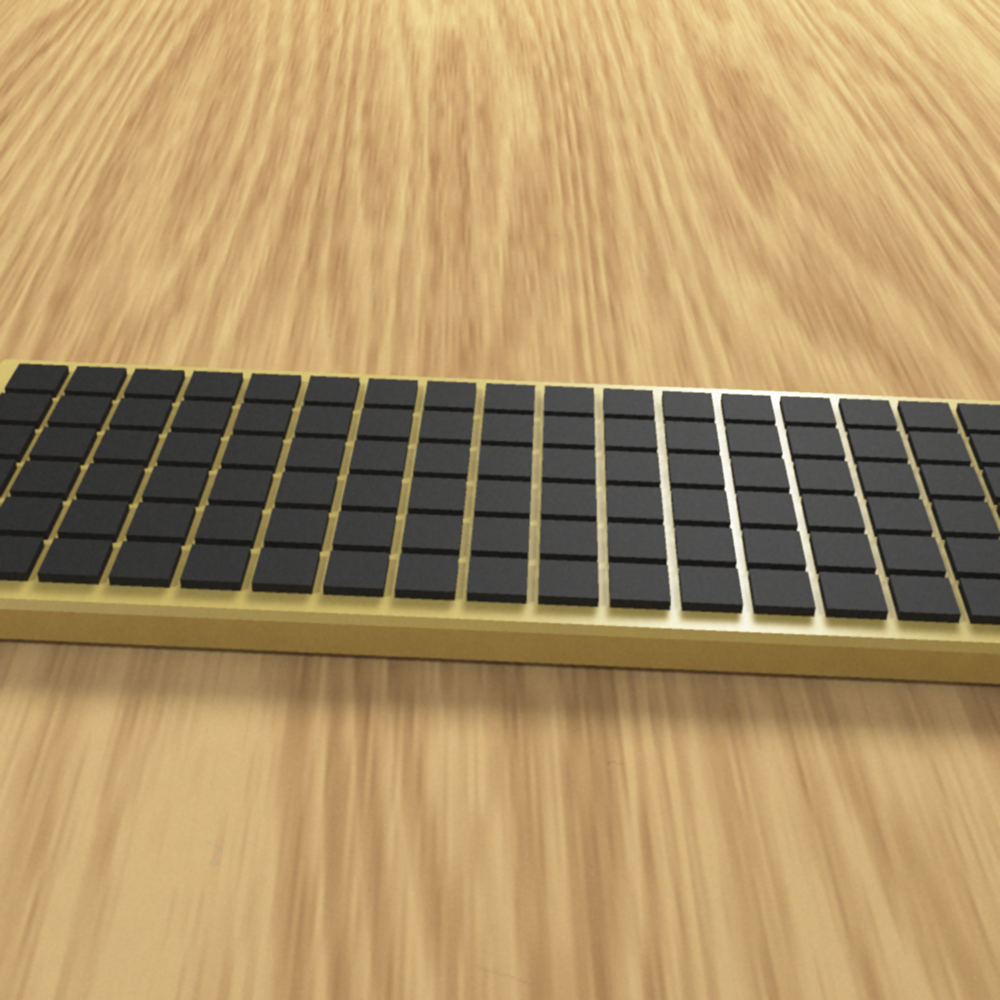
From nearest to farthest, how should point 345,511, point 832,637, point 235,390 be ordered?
point 832,637 → point 345,511 → point 235,390

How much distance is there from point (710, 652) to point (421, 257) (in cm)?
26.6

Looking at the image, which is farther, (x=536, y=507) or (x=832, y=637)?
(x=536, y=507)

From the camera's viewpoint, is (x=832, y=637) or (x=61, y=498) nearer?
(x=832, y=637)

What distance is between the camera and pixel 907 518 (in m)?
0.439

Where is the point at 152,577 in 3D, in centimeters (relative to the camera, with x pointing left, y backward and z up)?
(9.2, -40.7, -2.1)

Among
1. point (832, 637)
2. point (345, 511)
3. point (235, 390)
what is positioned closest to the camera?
point (832, 637)

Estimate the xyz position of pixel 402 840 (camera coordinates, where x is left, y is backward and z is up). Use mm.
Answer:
(23, -355, -79)

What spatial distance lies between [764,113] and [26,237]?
36.1 centimetres

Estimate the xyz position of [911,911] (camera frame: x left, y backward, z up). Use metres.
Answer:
(-0.091, -0.341, -0.091)

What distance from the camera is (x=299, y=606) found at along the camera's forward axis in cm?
40.3

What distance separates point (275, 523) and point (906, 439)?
0.651 feet

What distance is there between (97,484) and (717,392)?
19.9 cm

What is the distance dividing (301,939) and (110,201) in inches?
16.04

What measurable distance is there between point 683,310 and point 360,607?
0.752ft

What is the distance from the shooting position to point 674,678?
1.328 ft

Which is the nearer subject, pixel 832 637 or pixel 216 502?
pixel 832 637

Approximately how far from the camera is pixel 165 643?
0.407 meters

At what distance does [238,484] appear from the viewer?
0.445m

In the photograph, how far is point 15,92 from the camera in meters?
0.756

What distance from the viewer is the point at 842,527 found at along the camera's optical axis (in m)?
0.435

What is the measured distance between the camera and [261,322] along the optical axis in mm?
564

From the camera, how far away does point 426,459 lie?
458mm
